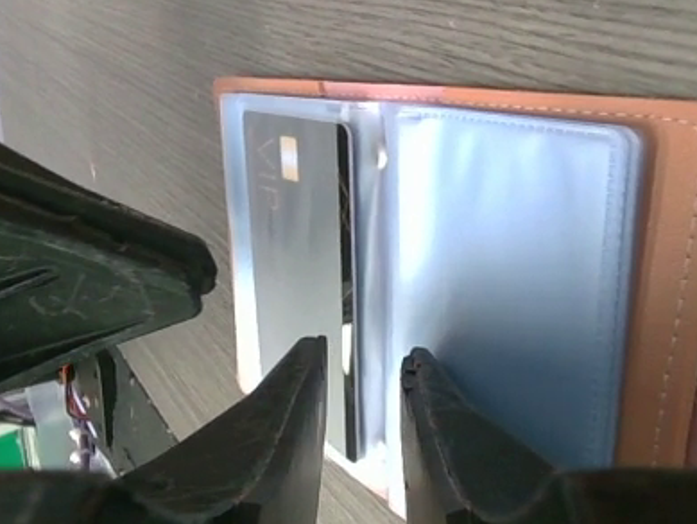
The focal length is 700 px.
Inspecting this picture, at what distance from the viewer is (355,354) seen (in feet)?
0.558

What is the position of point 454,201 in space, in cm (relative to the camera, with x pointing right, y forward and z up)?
(2.0, 13.5, 1.2)

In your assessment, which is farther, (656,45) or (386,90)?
(386,90)

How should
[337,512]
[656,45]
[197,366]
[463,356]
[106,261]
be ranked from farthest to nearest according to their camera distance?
[197,366] > [337,512] > [106,261] > [463,356] > [656,45]

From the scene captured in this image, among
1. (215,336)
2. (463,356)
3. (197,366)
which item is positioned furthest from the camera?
(197,366)

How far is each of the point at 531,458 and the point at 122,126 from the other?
0.289 meters

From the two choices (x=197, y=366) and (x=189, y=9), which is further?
(x=197, y=366)

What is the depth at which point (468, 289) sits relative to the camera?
13.6 centimetres

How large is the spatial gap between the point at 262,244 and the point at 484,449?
0.124 meters

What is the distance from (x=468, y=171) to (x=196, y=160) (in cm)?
15.1

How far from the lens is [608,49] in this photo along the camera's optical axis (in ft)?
0.350

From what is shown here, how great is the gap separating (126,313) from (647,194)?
0.134m

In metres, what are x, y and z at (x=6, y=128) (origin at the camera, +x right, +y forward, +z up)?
(-0.302, 0.628, 0.118)

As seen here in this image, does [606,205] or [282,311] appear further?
[282,311]

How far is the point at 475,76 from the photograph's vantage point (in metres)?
0.132

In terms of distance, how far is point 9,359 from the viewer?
0.622 feet

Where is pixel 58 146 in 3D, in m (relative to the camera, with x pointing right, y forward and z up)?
(-0.186, 0.455, 0.074)

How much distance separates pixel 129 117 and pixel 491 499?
286 millimetres

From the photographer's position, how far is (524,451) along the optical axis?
0.087 metres

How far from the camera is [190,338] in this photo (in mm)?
298

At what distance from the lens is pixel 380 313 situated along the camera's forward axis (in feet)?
0.530

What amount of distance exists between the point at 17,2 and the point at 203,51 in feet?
1.080

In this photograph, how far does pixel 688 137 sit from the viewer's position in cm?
9.5
